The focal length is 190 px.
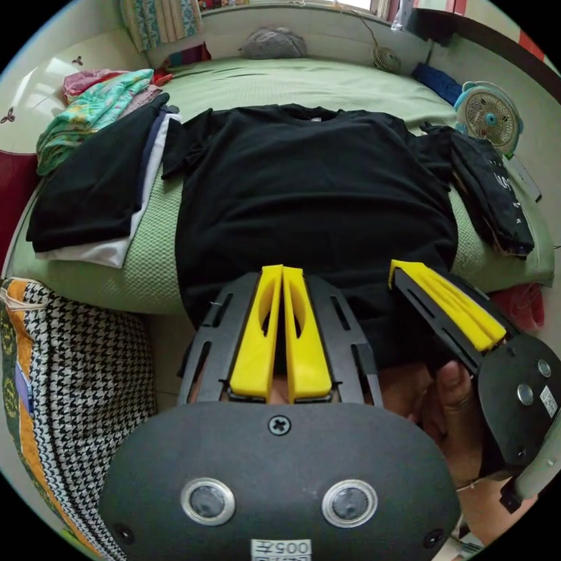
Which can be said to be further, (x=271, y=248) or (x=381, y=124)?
(x=381, y=124)

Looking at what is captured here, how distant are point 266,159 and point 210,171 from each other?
3.93 inches

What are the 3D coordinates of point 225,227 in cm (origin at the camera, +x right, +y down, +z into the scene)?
(-8.1, -7.8, 27.0)

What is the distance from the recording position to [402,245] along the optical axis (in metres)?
0.255

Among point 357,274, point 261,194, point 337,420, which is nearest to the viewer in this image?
point 337,420

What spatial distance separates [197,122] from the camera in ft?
1.012

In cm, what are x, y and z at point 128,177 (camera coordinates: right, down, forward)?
(-26.5, -17.8, 24.4)

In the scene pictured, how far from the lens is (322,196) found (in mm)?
272

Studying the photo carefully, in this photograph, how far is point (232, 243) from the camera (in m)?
0.263

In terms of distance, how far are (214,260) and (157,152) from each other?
274 millimetres

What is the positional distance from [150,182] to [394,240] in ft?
1.429

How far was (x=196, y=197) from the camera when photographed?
0.920ft

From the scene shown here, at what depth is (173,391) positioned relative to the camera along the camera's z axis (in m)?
0.593

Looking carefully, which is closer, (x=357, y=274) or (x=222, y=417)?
(x=222, y=417)

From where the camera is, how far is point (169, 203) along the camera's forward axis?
0.931 feet

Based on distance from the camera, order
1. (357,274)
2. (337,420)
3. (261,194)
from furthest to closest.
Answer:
1. (261,194)
2. (357,274)
3. (337,420)

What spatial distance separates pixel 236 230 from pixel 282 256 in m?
0.076

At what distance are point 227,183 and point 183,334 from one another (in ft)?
1.872

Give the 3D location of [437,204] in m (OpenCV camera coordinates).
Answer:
(0.290, -0.140, 0.269)

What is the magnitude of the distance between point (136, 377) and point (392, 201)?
0.836m

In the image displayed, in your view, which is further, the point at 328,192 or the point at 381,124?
the point at 381,124

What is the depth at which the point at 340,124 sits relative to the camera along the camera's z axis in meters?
0.330

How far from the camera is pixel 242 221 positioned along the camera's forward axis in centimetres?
27.4
